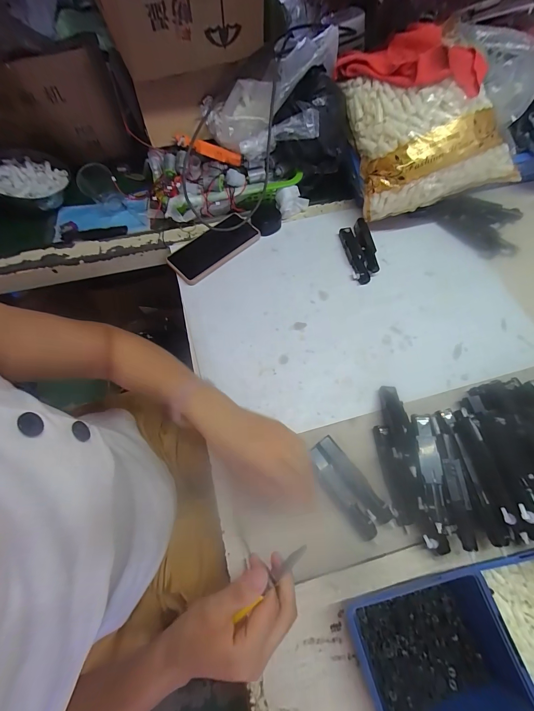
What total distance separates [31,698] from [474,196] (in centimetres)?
84.5

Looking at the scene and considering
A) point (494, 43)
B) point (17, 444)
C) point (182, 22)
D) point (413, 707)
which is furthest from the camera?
point (494, 43)

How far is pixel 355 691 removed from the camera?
1.010 ft

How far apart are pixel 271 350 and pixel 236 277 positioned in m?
0.146

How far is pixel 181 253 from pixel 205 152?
0.177 m

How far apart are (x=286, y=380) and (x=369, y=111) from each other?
1.492 ft

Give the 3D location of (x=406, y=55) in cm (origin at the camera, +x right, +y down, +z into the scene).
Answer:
(21.3, -45.9, 45.9)

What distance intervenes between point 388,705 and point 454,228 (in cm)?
68.0

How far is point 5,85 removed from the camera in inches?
18.56

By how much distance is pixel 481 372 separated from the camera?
0.458m

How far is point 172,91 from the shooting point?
47.9 centimetres

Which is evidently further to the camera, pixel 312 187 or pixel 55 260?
pixel 312 187

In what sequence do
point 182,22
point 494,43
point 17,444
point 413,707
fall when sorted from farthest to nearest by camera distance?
point 494,43 → point 182,22 → point 413,707 → point 17,444

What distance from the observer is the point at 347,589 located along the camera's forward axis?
0.343 metres

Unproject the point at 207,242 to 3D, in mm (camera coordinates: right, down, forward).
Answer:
(-107, -202, 536)

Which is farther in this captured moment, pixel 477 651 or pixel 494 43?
pixel 494 43

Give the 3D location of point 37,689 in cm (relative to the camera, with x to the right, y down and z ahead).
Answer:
(-14.9, 21.7, 19.5)

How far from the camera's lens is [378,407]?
1.414 feet

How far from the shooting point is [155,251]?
543mm

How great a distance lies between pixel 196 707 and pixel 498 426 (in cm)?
108.6

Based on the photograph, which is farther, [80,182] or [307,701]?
[80,182]

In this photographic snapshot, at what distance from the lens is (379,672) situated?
11.67 inches

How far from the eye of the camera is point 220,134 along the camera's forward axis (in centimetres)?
51.2
